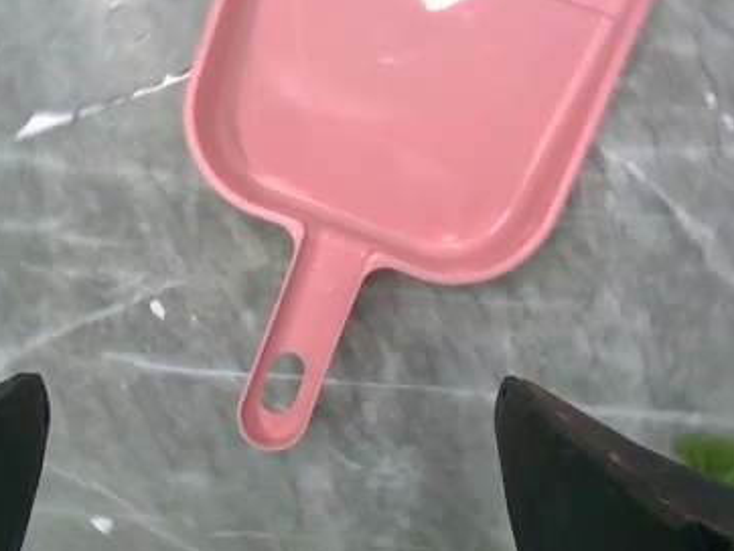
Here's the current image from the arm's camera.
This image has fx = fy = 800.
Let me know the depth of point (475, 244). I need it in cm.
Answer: 31.4 centimeters.
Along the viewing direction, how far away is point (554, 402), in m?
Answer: 0.133 meters.
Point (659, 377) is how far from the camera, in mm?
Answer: 329 millimeters.
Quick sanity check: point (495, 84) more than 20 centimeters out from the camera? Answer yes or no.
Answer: Yes.
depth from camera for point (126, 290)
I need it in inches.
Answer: 12.8 inches.
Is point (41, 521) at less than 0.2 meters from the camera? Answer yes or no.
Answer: No.
